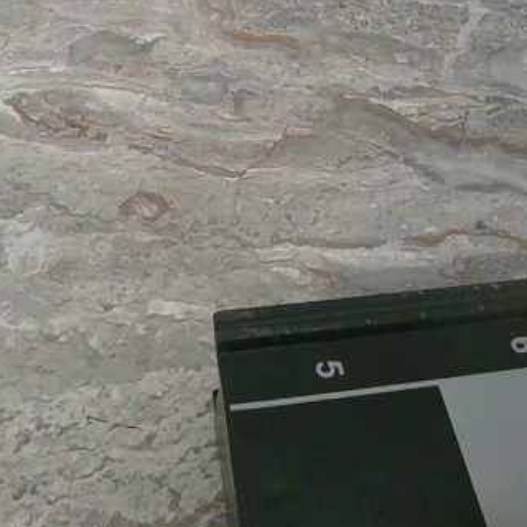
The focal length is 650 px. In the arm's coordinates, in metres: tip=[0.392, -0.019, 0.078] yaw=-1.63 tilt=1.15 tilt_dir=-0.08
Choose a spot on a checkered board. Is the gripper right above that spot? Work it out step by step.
Checkered board: at (368, 488)
Spot straight below the gripper: (239, 494)
Error right in the image ≈ 0.022 m
Error up in the image ≈ 0.001 m
Image right, in the arm's axes = (cos(yaw), sin(yaw)) = (cos(-1.63), sin(-1.63)) = (-0.059, -0.998)
Image up, in the arm's axes = (-sin(yaw), cos(yaw)) = (0.998, -0.059)
Move = error right × image right + error up × image up = 0.022 × (-0.059, -0.998) + 0.001 × (0.998, -0.059) = (0.000, -0.022) m
Goal = tip + move = (0.392, -0.019) + (0.000, -0.022) = (0.392, -0.041) m
Distance to move = √(0.000² + (-0.022)²) = 0.022 m
Lined up (within 0.02 m)? 0.022 ≥ 0.02, so no
